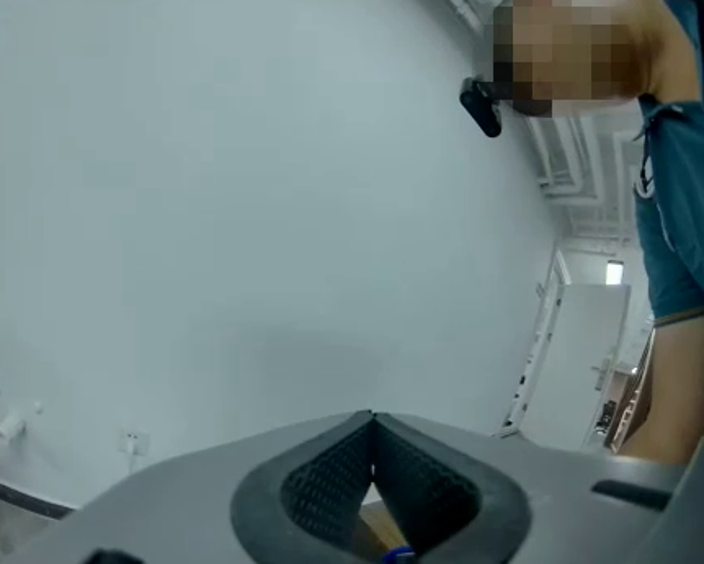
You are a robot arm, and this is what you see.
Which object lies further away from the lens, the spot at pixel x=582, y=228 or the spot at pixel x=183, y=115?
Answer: spot at pixel x=582, y=228
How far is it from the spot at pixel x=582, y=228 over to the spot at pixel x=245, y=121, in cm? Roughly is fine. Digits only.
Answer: 297
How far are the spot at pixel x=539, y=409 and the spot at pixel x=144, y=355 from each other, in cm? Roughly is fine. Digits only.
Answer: 317
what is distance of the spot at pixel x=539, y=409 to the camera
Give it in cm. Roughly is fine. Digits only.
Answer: 202
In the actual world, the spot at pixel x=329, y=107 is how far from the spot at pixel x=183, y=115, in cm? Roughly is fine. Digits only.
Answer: 41
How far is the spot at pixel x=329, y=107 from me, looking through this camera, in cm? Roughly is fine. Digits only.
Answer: 67
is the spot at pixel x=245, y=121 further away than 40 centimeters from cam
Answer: yes
